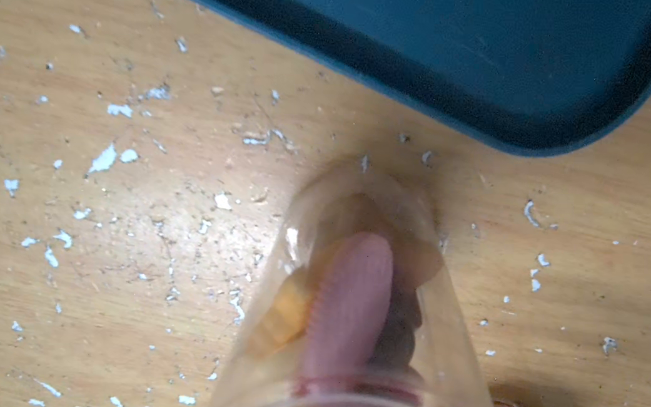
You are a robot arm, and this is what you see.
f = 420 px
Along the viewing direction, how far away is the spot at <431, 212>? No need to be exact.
about 163 millimetres
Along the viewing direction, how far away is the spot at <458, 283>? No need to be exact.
about 171 millimetres
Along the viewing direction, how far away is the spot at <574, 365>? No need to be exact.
about 180 millimetres
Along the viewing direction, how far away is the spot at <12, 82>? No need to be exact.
about 161 millimetres
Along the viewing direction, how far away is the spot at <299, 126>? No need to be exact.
about 157 millimetres
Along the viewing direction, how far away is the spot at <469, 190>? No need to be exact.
about 159 millimetres
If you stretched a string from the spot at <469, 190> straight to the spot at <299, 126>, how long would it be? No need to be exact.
about 67 millimetres
